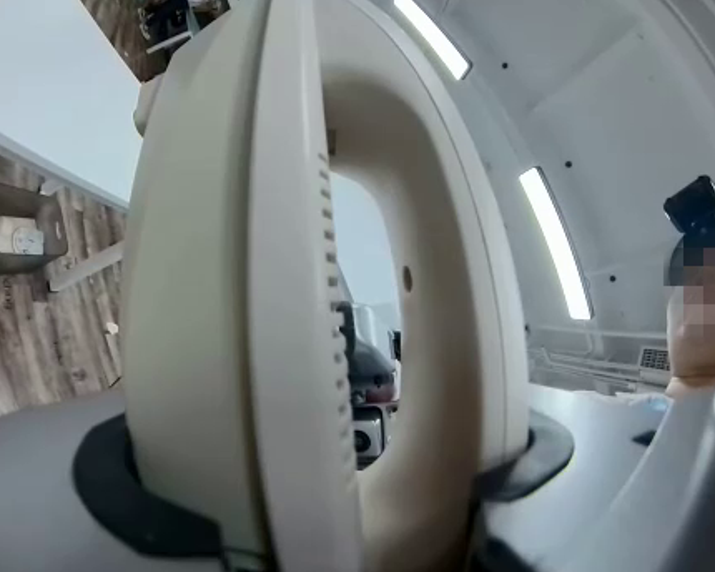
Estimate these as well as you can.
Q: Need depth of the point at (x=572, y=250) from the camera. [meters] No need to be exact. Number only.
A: 1.4
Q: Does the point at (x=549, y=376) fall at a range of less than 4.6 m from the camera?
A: Yes
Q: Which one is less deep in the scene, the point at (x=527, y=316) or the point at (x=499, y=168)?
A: point at (x=499, y=168)
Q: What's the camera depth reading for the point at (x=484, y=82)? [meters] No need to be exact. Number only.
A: 1.7
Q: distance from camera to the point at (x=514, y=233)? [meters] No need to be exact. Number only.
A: 2.3
